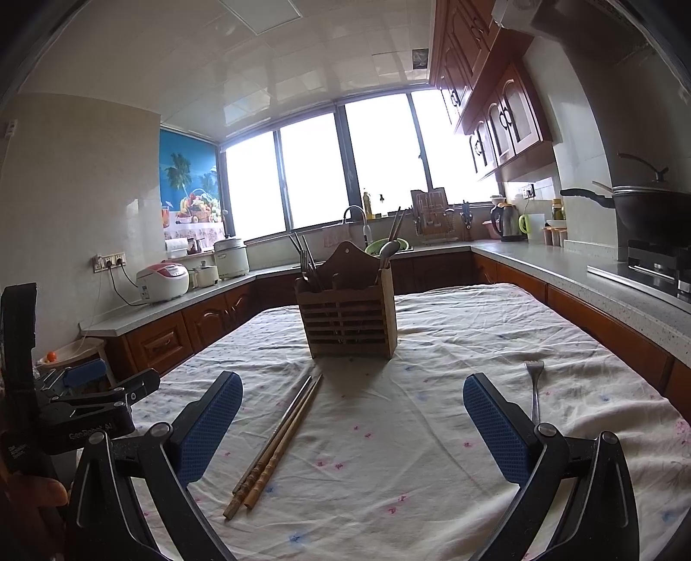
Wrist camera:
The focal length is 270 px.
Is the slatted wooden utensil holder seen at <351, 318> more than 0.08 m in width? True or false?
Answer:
True
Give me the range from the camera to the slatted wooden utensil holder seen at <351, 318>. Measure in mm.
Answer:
408 mm
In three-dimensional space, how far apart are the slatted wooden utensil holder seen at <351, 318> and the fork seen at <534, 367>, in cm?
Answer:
27.3 cm
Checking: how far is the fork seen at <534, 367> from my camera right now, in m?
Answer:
0.265 m
